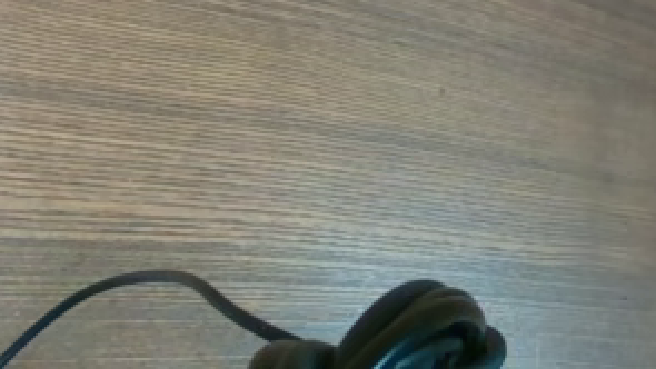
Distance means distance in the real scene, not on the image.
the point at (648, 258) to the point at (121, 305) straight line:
31.5 cm
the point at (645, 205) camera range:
44.2 cm
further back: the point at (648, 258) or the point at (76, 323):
the point at (648, 258)
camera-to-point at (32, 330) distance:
25.3 cm
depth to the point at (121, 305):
27.1 cm
